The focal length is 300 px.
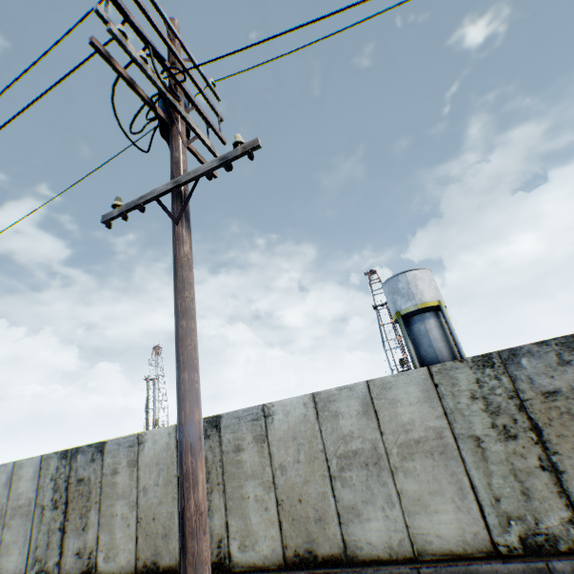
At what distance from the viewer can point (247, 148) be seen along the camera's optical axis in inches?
134

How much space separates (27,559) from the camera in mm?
8102

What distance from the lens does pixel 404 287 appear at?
23.8m

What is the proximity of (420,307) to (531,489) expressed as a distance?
1906cm

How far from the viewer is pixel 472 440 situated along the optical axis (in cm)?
534

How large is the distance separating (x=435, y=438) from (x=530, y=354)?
2.26 meters

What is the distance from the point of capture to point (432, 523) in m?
5.19

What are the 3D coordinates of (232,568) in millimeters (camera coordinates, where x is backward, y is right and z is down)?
(-6142, -1086, 5638)

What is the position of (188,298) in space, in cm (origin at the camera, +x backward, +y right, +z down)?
(-314, -102, 12)

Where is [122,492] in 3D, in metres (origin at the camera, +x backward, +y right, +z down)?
(-7.66, -4.11, 5.13)

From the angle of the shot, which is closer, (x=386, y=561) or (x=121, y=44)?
(x=121, y=44)

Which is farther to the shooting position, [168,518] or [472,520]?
[168,518]

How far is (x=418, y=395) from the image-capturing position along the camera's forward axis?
5.88 m

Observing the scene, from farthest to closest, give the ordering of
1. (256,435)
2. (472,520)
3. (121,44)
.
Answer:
(256,435) → (472,520) → (121,44)

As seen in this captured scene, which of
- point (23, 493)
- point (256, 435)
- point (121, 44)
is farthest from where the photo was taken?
point (23, 493)

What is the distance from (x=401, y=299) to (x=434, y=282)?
3.08 meters

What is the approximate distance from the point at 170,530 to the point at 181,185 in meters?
7.53

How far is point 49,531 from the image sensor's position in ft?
26.6

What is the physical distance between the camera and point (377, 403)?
6.11 meters

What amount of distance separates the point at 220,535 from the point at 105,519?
3.36m

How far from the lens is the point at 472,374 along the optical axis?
5.65 metres

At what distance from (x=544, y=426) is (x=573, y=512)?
46.2 inches
